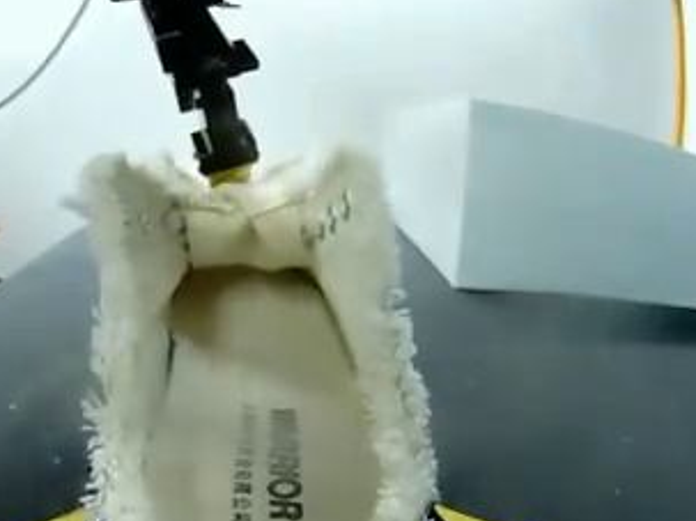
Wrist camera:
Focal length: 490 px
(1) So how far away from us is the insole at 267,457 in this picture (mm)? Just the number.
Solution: 123
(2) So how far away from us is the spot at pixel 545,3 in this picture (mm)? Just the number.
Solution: 1501
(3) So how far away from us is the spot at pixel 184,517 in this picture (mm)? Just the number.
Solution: 96
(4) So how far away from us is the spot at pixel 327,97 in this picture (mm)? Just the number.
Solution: 1516
